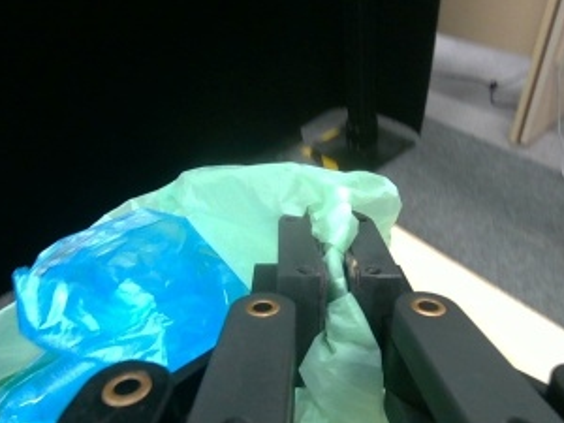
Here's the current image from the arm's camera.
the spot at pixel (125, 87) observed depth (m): 1.04
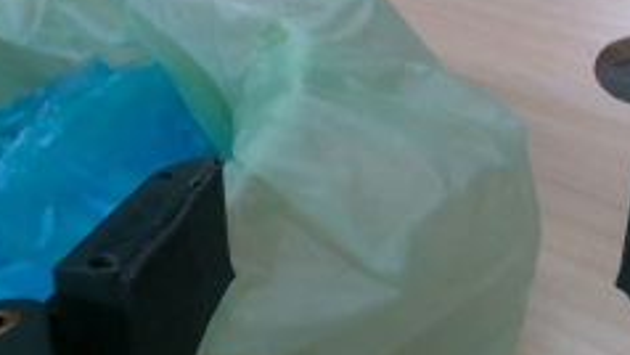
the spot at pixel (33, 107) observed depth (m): 0.20
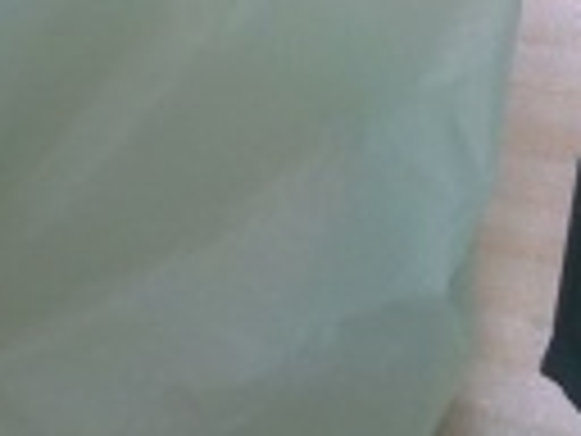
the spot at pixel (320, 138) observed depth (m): 0.16
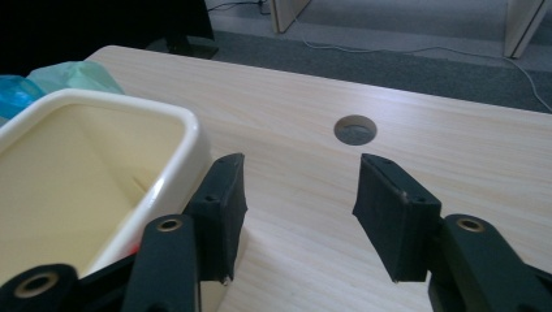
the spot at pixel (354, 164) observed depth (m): 0.31
